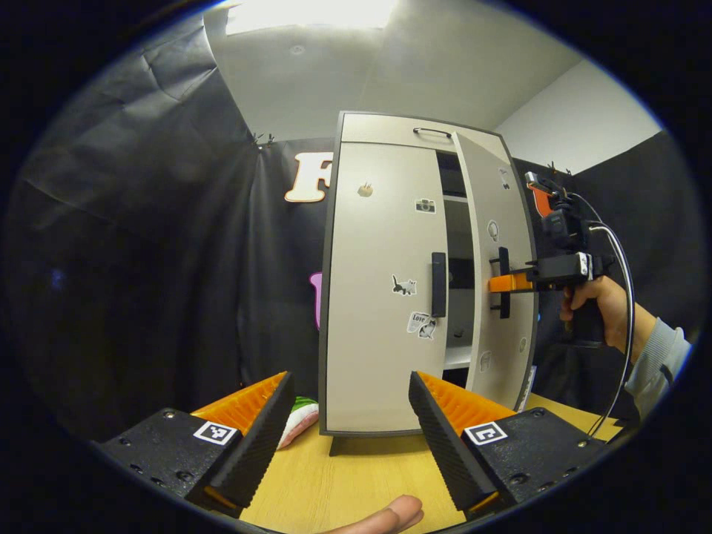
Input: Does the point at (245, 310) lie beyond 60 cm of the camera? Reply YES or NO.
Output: YES
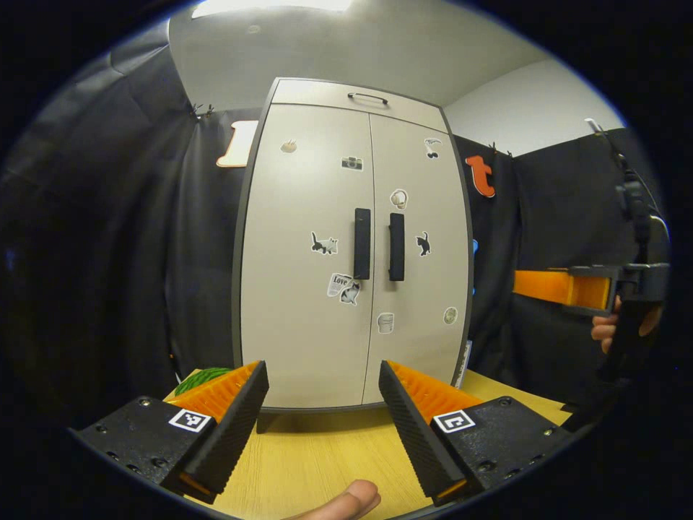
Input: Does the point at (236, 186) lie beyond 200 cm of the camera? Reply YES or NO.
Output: NO
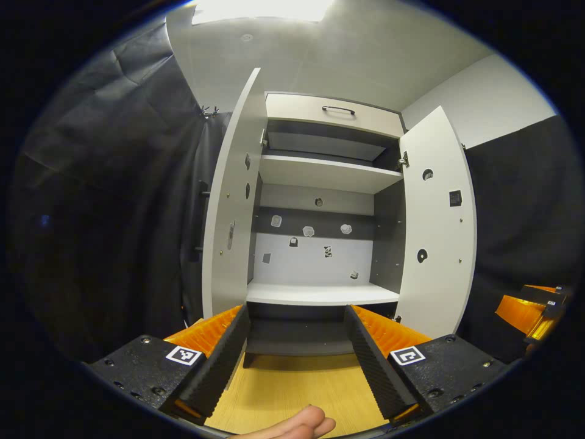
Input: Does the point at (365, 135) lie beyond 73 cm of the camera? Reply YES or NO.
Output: NO
